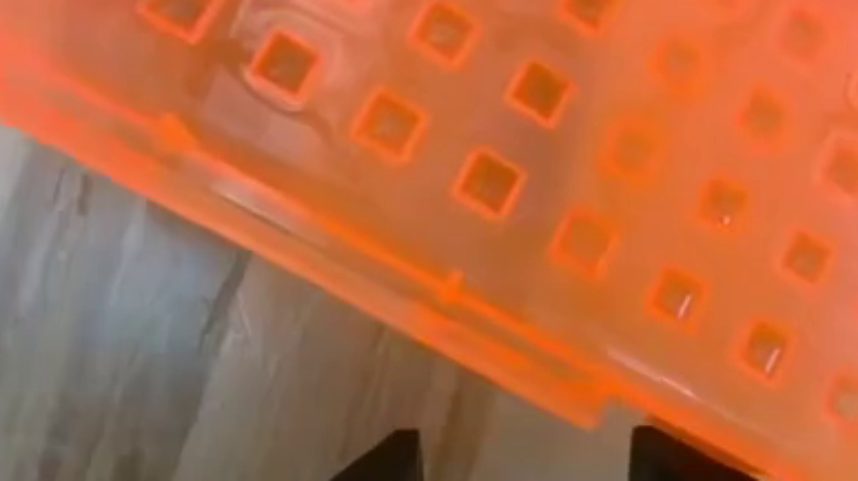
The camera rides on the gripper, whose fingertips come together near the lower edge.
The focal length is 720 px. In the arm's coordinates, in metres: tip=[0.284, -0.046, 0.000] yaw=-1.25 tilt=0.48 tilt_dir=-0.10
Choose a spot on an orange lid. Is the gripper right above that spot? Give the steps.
Orange lid: at (646, 176)
Where the gripper would land: (520, 457)
Error right in the image ≈ 0.020 m
Error up in the image ≈ 0.047 m
Image right, in the arm's axes = (cos(yaw), sin(yaw)) = (cos(-1.25), sin(-1.25)) = (0.315, -0.949)
Image up, in the arm's axes = (-sin(yaw), cos(yaw)) = (0.949, 0.315)
Move = error right × image right + error up × image up = 0.020 × (0.315, -0.949) + 0.047 × (0.949, 0.315) = (0.051, -0.004) m
New position = tip + move = (0.284, -0.046) + (0.051, -0.004) = (0.335, -0.050) m
Distance to move = √(0.051² + (-0.004)²) = 0.051 m
Lined up (within 0.02 m)? 0.051 ≥ 0.02, so no
